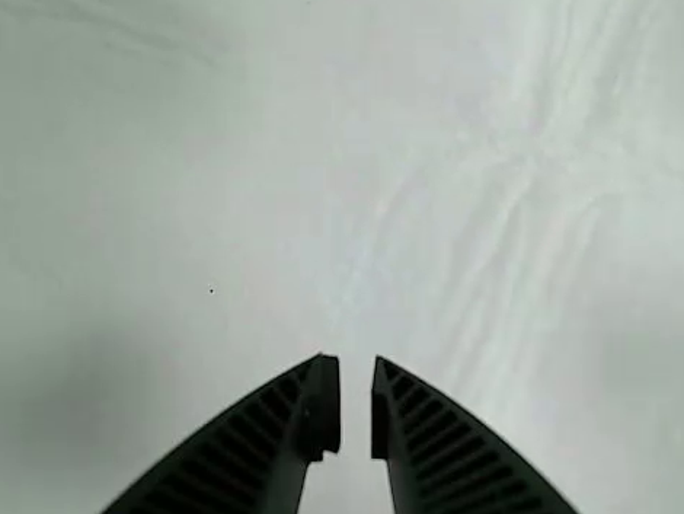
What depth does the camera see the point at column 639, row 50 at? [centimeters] ~19.7 centimeters.
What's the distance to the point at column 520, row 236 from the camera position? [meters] ~0.210 meters.
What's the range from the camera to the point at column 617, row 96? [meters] ~0.200 meters.
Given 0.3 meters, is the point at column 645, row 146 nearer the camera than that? Yes.
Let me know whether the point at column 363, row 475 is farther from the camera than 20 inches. No.
